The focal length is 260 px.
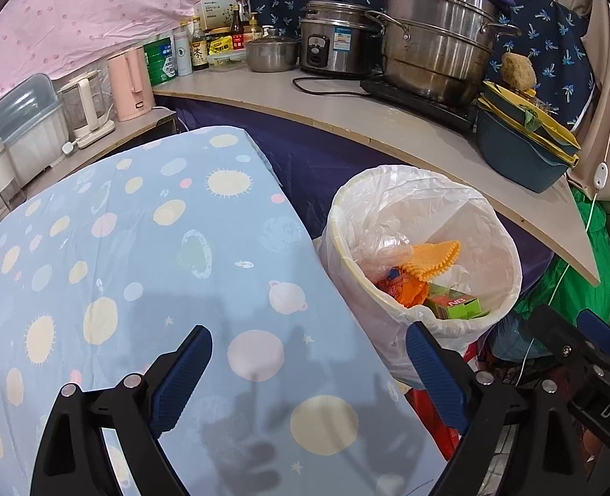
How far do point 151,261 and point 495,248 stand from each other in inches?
16.96

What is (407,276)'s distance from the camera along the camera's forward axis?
0.301m

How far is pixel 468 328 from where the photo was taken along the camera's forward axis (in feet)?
0.620

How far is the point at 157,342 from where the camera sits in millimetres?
197

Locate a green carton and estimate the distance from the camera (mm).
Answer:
(454, 307), 224 mm

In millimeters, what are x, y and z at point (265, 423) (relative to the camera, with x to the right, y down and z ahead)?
(-31, 134, 166)

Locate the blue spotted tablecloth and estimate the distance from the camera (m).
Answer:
(116, 252), 0.256 m

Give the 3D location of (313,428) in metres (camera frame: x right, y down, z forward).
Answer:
(0.007, 0.139, 0.167)

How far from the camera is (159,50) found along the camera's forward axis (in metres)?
0.619

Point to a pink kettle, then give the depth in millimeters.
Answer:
(131, 82), 548 millimeters

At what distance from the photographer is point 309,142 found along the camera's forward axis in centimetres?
56.2

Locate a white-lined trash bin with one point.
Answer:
(370,315)

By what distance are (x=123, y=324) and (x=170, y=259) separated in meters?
0.089

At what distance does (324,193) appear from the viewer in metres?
0.638

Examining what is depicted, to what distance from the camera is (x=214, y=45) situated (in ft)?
2.531

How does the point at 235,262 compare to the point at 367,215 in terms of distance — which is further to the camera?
the point at 367,215

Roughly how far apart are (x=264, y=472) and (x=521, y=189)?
54.9 centimetres

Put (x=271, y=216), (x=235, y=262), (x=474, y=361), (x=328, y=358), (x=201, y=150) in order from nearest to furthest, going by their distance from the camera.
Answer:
(x=328, y=358)
(x=235, y=262)
(x=271, y=216)
(x=201, y=150)
(x=474, y=361)

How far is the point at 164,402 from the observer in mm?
64

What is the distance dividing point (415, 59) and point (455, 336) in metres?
0.529

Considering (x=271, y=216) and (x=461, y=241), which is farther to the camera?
(x=461, y=241)
